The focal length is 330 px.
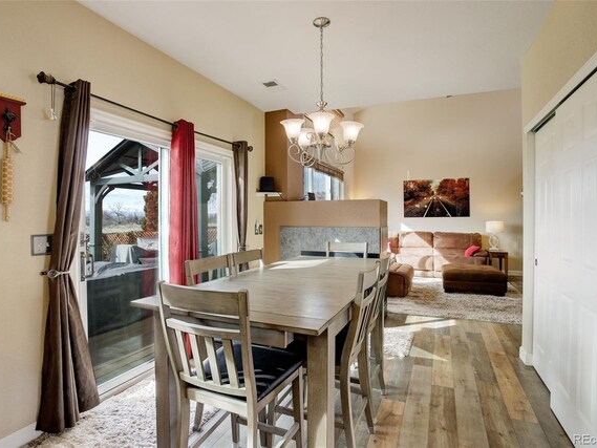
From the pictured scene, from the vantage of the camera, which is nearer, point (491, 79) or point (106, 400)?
point (106, 400)

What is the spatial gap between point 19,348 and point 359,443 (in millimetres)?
2002

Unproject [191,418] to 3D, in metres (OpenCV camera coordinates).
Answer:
(-0.69, 1.26, 2.12)

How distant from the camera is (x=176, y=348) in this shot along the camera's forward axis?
1441mm

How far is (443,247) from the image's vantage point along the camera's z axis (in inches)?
273

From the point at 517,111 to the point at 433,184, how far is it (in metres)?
2.23

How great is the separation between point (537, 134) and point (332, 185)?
15.3 feet

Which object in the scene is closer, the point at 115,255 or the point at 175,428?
the point at 175,428

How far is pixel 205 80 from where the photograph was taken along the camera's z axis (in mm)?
3373

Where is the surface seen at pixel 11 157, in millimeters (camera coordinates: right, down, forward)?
(-1589, -366, 1839)

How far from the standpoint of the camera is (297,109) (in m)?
4.40

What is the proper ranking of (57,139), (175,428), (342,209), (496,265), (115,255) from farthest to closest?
1. (496,265)
2. (342,209)
3. (115,255)
4. (57,139)
5. (175,428)

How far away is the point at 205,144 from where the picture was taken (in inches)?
133

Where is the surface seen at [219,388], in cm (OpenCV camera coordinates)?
(-32, 68, 135)

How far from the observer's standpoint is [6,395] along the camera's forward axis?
71.9 inches

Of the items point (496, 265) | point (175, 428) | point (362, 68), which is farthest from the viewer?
point (496, 265)

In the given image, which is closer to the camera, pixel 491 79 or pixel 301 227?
pixel 491 79

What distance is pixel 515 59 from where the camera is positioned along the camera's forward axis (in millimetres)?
2878

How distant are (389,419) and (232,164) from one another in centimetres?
295

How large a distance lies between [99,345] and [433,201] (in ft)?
22.7

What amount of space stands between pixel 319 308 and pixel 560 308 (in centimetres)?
170

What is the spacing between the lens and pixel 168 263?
2.97 meters

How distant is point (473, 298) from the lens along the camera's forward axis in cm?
502
